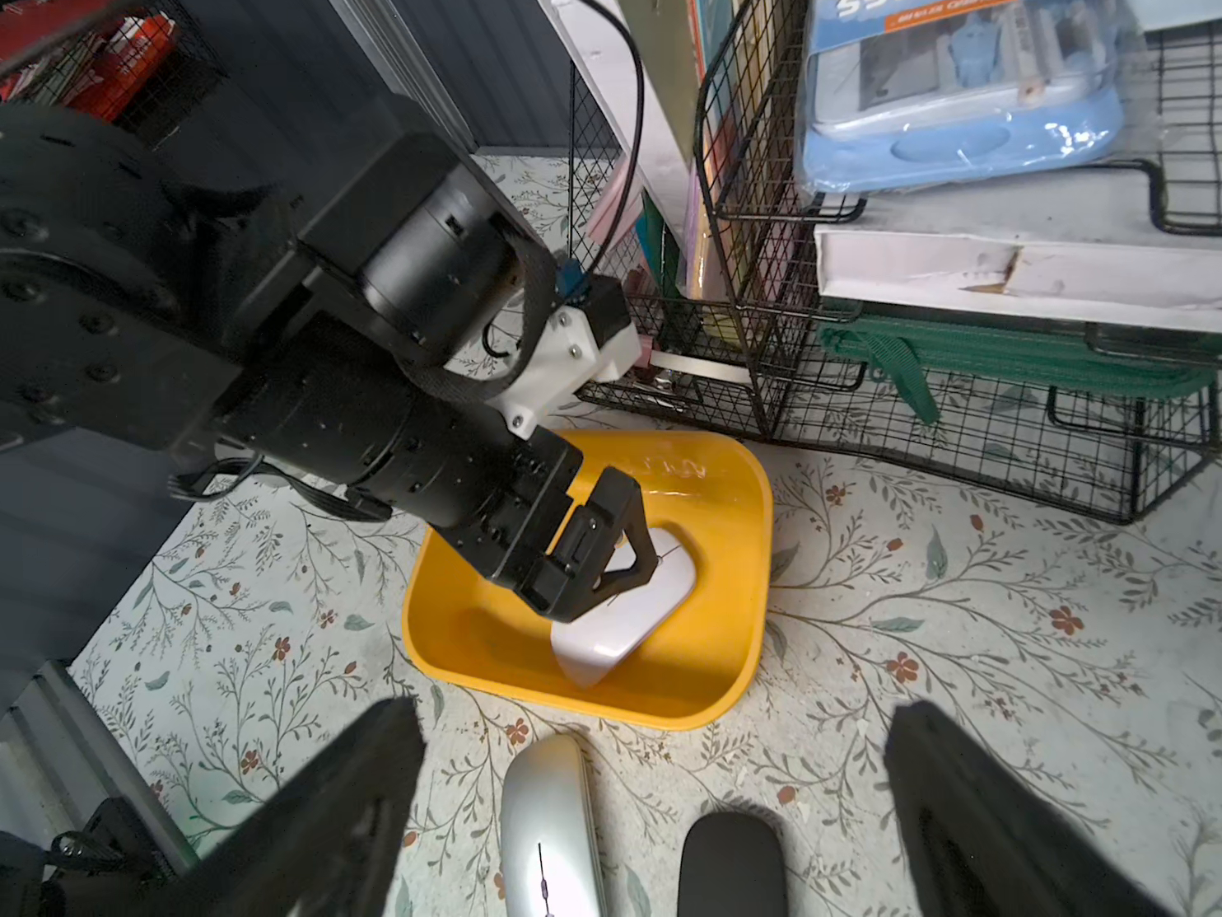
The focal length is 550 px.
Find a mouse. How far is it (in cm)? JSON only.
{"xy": [552, 884], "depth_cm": 31.1}
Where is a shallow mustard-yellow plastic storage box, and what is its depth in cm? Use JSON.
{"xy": [476, 637], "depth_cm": 38.2}
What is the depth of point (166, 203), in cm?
15.7
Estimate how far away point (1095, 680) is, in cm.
29.5
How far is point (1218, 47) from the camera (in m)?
0.200
